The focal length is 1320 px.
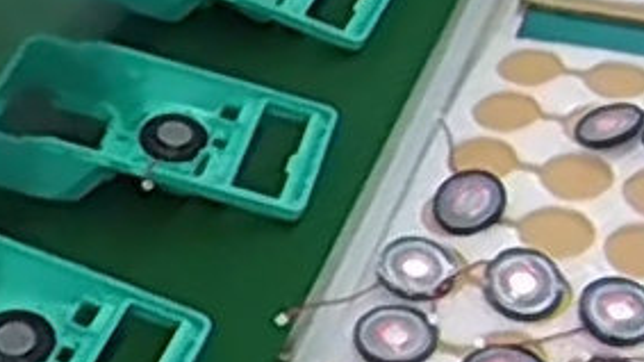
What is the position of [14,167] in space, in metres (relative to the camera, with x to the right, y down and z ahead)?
(-0.156, -0.007, 0.694)

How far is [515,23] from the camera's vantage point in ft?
2.472

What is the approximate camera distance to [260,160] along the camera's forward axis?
2.287ft

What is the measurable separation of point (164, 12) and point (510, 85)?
9.20 inches

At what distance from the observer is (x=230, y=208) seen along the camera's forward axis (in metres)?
0.678

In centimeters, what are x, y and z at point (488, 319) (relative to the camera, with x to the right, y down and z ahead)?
(7.3, 6.1, 57.7)

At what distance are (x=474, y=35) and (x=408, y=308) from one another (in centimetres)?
22.4

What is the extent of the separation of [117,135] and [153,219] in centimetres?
7.0

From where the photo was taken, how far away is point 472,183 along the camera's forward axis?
64.1cm

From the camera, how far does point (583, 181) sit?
2.110 ft

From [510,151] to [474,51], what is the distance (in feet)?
0.304

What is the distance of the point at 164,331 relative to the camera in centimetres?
61.8

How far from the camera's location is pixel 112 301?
625mm

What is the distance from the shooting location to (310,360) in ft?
1.935

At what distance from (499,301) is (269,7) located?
283 millimetres

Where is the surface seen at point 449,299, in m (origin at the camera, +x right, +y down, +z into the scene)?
(0.057, 0.053, 0.593)

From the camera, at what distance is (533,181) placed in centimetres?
64.6

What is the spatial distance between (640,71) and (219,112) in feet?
0.753
